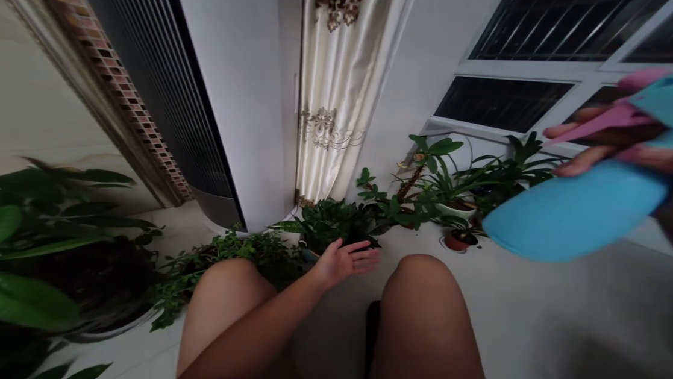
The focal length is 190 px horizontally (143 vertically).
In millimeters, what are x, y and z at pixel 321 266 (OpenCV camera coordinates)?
(-26, 176, 323)

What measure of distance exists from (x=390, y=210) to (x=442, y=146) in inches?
13.19

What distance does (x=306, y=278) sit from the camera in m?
0.309

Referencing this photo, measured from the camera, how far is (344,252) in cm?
37.3

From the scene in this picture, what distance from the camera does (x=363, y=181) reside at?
2.972ft

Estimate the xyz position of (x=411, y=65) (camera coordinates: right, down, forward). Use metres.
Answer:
(0.237, -0.523, 0.608)

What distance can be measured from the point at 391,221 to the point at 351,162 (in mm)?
336

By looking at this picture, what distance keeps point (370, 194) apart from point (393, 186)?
55.1cm

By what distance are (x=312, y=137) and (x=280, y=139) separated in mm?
138

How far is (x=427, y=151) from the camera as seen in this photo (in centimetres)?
62.2

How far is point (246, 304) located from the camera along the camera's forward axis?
0.273 metres

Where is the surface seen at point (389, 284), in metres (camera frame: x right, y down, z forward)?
(0.111, 0.264, 0.398)

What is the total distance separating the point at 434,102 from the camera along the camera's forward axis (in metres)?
0.870

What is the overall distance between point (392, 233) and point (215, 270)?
3.130 feet

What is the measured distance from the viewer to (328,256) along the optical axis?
33.7 cm

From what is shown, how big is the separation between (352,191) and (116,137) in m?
0.989

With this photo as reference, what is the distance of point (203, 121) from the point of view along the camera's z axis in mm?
448

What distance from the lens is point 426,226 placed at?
3.688 ft
